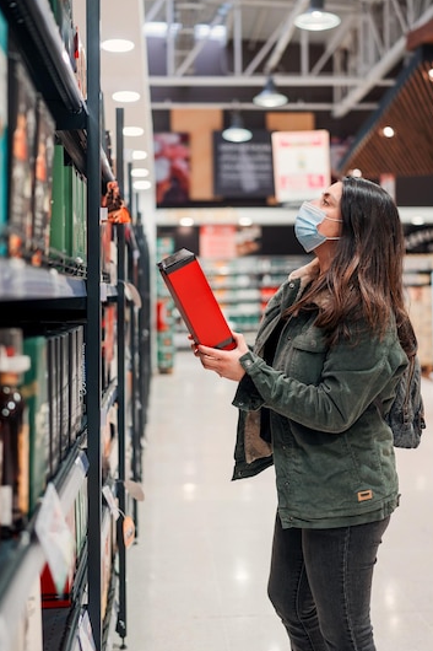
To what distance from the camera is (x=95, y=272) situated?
203cm

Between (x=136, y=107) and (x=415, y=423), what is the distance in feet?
14.2

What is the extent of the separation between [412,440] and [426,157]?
35.3 feet

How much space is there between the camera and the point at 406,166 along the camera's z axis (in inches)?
512

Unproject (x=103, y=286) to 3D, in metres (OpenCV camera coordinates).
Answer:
(-0.32, -0.11, 2.33)

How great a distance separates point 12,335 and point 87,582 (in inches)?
48.0

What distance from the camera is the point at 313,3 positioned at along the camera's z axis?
337 inches

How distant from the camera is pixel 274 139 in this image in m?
13.5

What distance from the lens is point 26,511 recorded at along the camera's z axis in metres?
1.25

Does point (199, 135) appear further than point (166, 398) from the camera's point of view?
Yes

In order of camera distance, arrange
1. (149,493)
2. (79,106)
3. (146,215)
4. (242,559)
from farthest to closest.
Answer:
(146,215), (149,493), (242,559), (79,106)

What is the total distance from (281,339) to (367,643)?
0.78 m

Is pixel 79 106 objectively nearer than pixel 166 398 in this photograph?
Yes

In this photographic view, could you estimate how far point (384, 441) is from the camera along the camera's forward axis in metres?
2.11

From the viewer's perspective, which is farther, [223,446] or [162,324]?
[162,324]

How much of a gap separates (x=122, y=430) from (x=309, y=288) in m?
1.49

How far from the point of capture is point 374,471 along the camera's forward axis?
2.04 meters

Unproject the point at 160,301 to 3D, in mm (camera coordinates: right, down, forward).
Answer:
(-1045, -443, 15118)

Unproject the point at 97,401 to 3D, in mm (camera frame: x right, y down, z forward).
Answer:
(-303, 192, 2085)

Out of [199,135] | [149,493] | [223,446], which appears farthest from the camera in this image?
[199,135]

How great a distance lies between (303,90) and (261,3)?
201 inches

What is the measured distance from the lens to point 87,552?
2.16m

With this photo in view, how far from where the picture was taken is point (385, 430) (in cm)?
213
